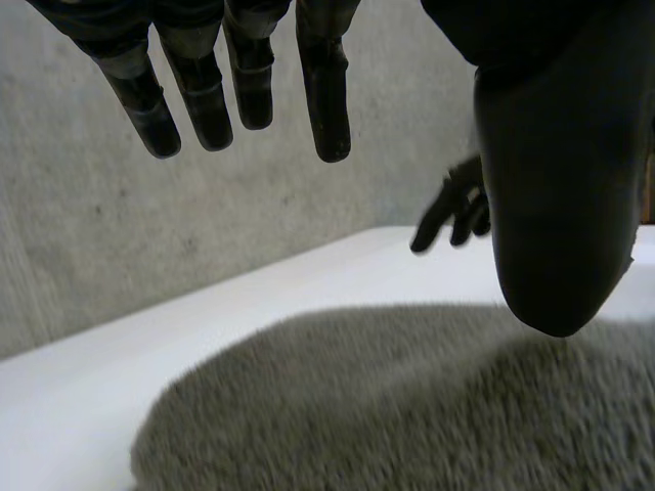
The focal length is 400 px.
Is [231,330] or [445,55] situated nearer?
[231,330]

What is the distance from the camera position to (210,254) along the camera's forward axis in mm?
648

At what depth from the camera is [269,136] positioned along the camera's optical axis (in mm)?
717

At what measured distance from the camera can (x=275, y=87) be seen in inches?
28.37

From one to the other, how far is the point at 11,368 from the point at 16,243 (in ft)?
0.477

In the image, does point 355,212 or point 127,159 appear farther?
point 355,212

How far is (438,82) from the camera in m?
1.072

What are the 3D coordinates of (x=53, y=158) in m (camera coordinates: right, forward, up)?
(-0.344, 0.498, 0.114)

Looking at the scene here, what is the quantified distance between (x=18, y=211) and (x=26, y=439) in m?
0.303

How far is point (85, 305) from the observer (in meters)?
0.527

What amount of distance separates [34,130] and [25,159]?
0.122ft

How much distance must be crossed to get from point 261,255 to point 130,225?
0.737 feet

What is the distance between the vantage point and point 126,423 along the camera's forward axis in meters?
0.289

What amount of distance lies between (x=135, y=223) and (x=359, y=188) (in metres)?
0.475

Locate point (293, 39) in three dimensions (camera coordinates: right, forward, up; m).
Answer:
(-0.065, 0.741, 0.389)

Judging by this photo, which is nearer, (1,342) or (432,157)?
(1,342)

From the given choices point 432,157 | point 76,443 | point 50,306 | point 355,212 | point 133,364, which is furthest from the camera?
point 432,157

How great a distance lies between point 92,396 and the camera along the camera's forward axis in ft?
1.103

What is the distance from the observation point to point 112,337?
0.481m

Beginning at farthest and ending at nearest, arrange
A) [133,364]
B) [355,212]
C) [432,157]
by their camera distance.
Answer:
1. [432,157]
2. [355,212]
3. [133,364]

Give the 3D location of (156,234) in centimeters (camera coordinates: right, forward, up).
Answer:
(-25.3, 58.7, 2.1)

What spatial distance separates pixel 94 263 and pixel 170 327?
15.3 cm

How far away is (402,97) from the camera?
0.970 metres
